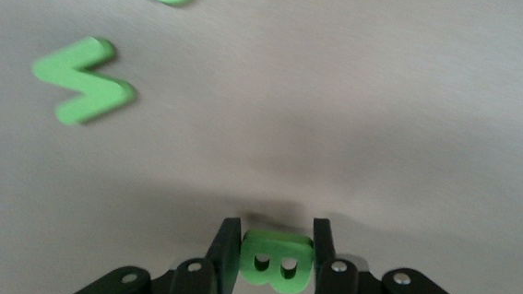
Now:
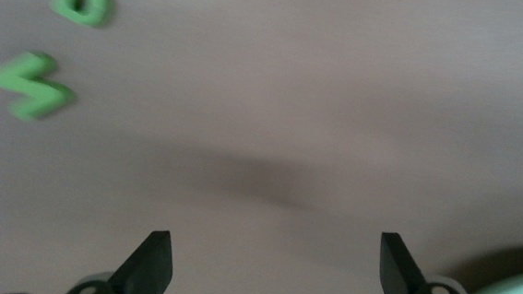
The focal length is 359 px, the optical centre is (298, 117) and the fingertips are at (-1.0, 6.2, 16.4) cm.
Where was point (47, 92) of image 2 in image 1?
[108, 89]
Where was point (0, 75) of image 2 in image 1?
[50, 67]
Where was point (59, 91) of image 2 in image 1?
[123, 88]
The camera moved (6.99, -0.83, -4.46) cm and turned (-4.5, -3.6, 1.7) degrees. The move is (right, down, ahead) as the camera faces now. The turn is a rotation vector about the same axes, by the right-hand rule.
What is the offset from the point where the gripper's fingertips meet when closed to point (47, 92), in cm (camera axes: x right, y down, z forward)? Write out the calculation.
Same point in image 1: (108, 89)
Lens distortion: small
Without the rotation = (108, 89) rotated by (4.5, 3.6, -1.7) degrees = (133, 67)
Parallax in x = 133 - 47 = 86 px
Pixels from centre = 133 - 298 = -165 px
Depth = (focal length * move right - pixels from centre * move ahead) / parallax = (359 * 6.99 - (-165) * (-4.46)) / 86 = (2509.41 - 735.9) / 86 = 1773.51 / 86 = 20.6 cm
Right of the camera: about -14.6 cm
Down from the camera: about -1.4 cm
From the fingertips = (right, down, depth) - fingertips = (-14.6, -1.4, 20.6) - (-1.0, 6.2, 16.4) = (-13.6, -7.6, 4.2) cm
Between the fingers? no
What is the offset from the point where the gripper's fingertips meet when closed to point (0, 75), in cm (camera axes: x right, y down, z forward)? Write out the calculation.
Same point in image 1: (50, 67)
Lens distortion: small
Without the rotation = (50, 67) rotated by (4.5, 3.6, -1.7) degrees = (77, 47)
Parallax in x = 77 - 0 = 77 px
Pixels from centre = 77 - 298 = -221 px
Depth = (focal length * move right - pixels from centre * move ahead) / parallax = (359 * 6.99 - (-221) * (-4.46)) / 77 = (2509.41 - 985.66) / 77 = 1523.75 / 77 = 19.8 cm
Right of the camera = (x - centre x) * depth / focal length = (0 - 298) * 19.8 / 359 = -16.4 cm
Down from the camera = (y - centre y) * depth / focal length = (75 - 117) * 19.8 / 359 = -2.3 cm
From the fingertips = (right, down, depth) - fingertips = (-16.4, -2.3, 19.8) - (-1.0, 6.2, 16.4) = (-15.4, -8.5, 3.4) cm
Between the fingers? no
